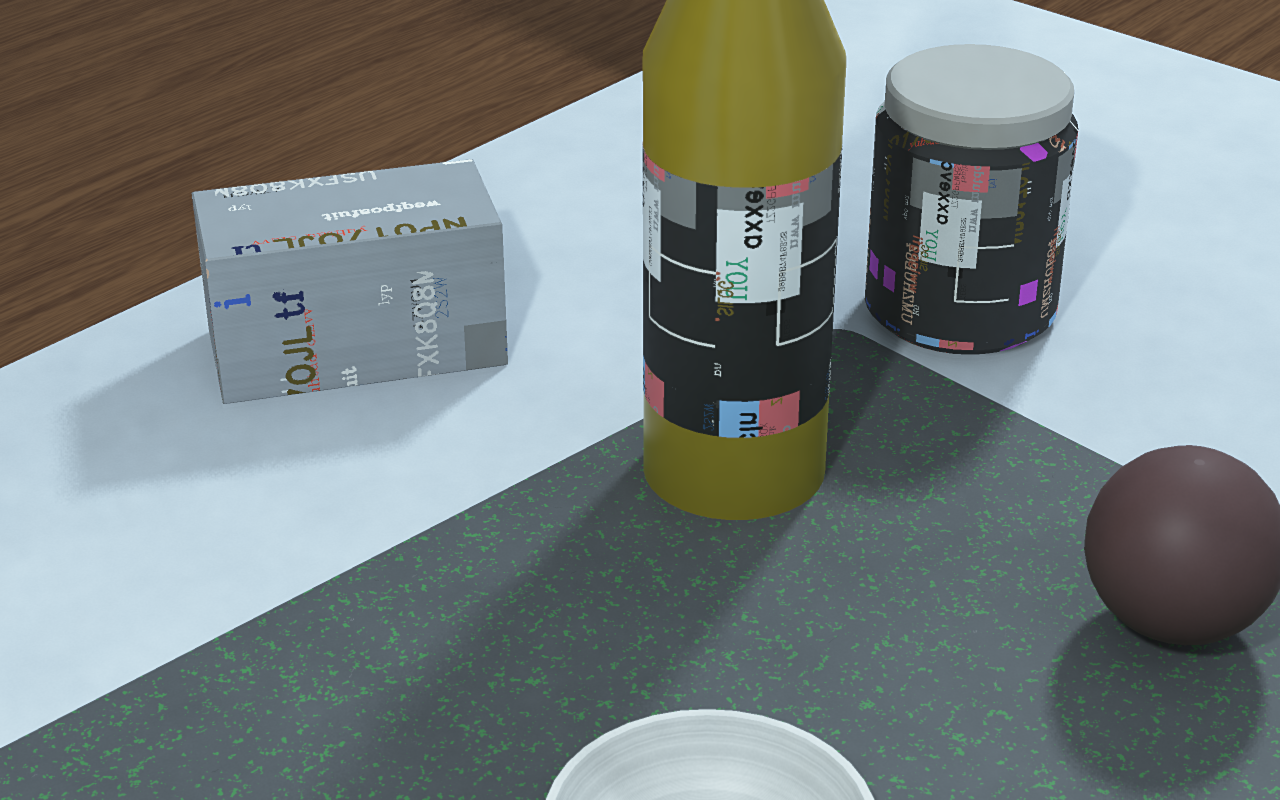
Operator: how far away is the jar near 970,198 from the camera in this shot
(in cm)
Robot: 94.5 cm
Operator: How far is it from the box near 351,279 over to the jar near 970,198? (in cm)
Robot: 26.9 cm
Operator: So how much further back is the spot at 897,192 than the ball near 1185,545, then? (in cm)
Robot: 19.1 cm
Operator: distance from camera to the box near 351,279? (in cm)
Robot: 94.3 cm
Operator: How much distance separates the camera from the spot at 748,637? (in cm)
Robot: 82.2 cm
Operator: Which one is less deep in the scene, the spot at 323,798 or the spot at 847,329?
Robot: The spot at 323,798
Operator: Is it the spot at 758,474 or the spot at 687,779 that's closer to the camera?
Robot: The spot at 687,779
